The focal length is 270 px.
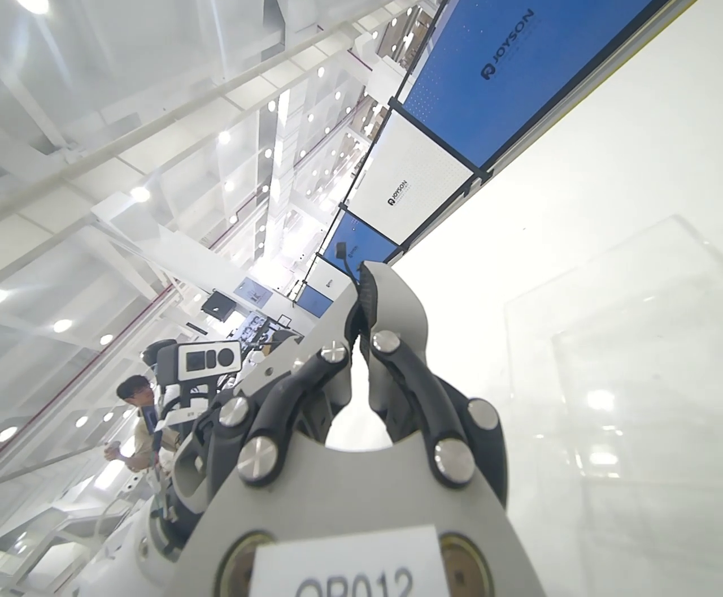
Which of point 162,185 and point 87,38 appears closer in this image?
point 87,38

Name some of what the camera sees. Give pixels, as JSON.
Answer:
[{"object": "black zip tie", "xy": [342, 252]}]

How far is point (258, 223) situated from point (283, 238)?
80.7 centimetres

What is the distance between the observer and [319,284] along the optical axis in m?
3.887

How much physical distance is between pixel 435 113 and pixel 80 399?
8.824 meters

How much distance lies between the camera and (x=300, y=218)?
7.692 m

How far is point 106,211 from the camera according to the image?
3.960 meters

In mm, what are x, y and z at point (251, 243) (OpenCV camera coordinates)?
(-3327, -1229, 7415)

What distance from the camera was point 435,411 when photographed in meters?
0.068

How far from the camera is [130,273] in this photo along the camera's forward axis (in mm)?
5450

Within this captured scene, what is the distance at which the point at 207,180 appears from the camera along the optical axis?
18.853 ft

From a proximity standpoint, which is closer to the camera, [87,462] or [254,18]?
[254,18]

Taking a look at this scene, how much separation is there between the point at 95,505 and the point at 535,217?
9.180 m

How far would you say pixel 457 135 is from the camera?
201.4 cm

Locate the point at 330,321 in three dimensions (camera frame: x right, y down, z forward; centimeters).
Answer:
(-1.4, 1.5, 10.7)

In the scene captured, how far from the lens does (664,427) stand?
11.4 cm

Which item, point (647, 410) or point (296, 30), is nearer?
point (647, 410)

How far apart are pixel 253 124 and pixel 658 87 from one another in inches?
284.58
